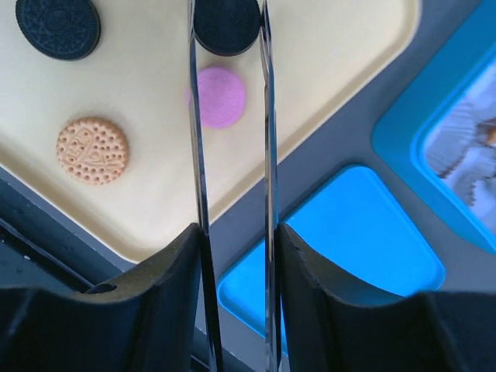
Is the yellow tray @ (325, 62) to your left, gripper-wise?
No.

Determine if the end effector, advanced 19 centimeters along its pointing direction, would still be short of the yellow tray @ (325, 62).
No.

